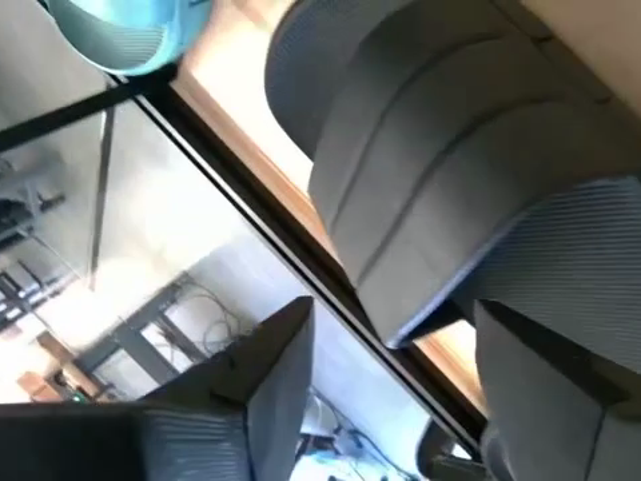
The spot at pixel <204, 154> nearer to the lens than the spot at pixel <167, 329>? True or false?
True.
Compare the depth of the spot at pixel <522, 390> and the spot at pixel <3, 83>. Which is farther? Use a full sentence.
Ranking the spot at pixel <522, 390> and the spot at pixel <3, 83> by depth, the farther comes out as the spot at pixel <3, 83>.
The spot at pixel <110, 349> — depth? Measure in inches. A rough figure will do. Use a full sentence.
Judging by eye, the spot at pixel <110, 349> is 108 inches from the camera.
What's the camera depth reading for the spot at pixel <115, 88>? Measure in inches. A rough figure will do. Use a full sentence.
The distance from the camera to the spot at pixel <115, 88> is 10 inches.
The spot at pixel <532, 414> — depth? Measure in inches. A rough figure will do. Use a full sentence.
The spot at pixel <532, 414> is at a depth of 3 inches.
